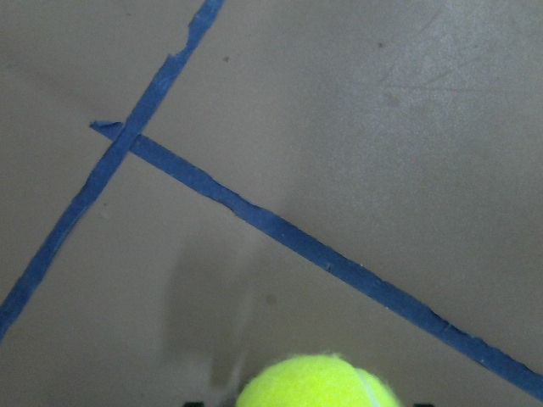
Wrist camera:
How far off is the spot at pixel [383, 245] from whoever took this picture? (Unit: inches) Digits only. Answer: 7.0
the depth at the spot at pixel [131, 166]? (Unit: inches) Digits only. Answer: 7.3
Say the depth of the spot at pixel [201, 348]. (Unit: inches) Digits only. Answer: 6.9
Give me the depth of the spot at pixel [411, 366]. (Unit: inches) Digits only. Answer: 6.7
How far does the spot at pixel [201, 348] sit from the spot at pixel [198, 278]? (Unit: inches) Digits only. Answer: 1.2
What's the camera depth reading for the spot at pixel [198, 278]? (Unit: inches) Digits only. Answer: 7.0
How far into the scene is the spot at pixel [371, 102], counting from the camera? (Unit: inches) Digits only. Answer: 7.3
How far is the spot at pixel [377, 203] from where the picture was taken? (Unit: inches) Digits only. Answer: 7.1
